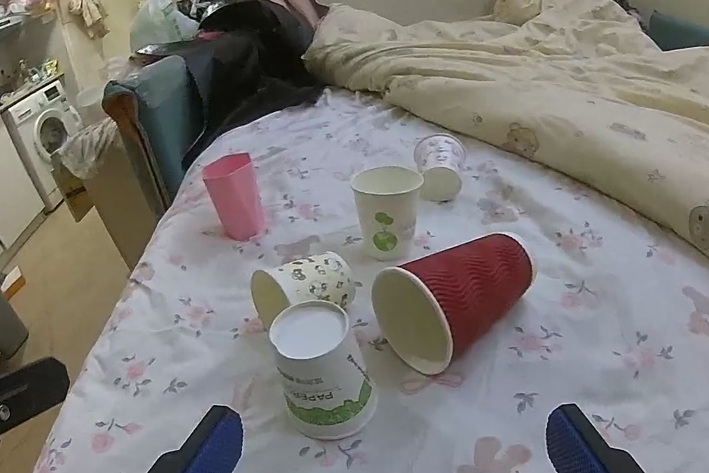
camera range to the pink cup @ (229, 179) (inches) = 16.4
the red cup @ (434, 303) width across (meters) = 0.073
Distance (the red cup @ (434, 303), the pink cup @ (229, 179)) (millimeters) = 294
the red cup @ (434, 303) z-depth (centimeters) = 26.3
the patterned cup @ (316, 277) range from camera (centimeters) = 32.2
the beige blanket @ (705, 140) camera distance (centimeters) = 43.2
